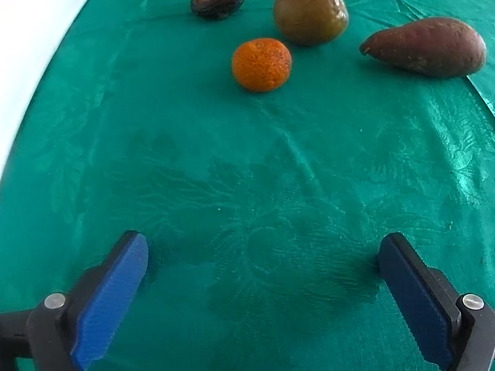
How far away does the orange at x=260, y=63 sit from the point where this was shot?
That's 15.2 centimeters.
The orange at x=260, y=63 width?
The orange at x=260, y=63: about 3.1 centimeters.
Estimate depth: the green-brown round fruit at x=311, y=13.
Approximately 17.0 centimeters.
